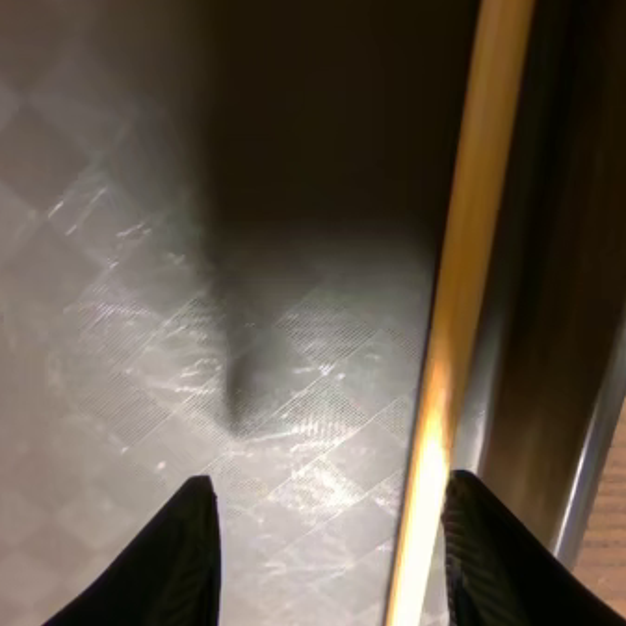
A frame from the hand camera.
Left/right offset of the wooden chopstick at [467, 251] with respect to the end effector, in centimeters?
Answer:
Right: 2.0 centimeters
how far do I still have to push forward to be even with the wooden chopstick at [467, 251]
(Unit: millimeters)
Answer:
16 millimeters
